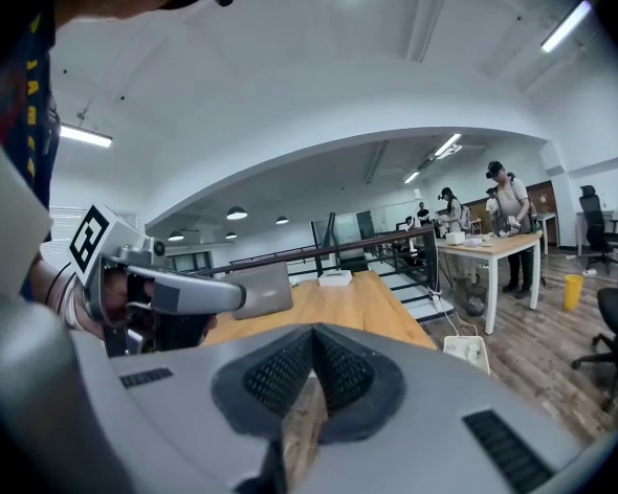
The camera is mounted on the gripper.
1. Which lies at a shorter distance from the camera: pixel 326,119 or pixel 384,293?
pixel 384,293
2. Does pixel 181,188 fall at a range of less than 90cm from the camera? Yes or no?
no
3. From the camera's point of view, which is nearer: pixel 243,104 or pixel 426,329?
pixel 426,329
